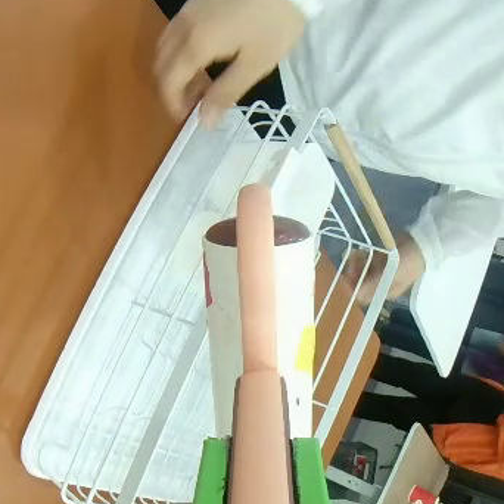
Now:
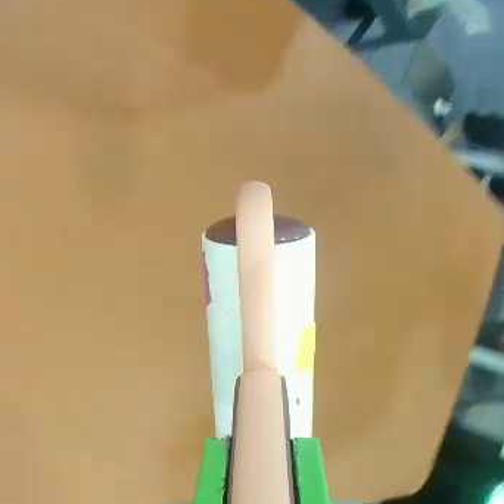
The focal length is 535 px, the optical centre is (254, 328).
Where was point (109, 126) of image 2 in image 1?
[37, 190]
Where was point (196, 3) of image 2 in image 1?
[144, 91]
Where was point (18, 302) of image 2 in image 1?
out of view
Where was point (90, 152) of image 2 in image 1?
[14, 211]
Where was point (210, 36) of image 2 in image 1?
[147, 125]
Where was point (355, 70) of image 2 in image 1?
hidden
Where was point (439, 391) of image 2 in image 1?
hidden
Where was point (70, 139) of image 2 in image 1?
out of view
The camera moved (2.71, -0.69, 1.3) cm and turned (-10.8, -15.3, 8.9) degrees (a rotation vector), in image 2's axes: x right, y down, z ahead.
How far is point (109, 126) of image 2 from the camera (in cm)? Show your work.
Match in image 1: (37, 190)
Lens distortion: too large to triangulate
Depth ≈ 39.2 cm
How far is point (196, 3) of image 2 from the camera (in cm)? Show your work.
Match in image 1: (144, 91)
Lens distortion: too large to triangulate
Depth ≈ 40.6 cm
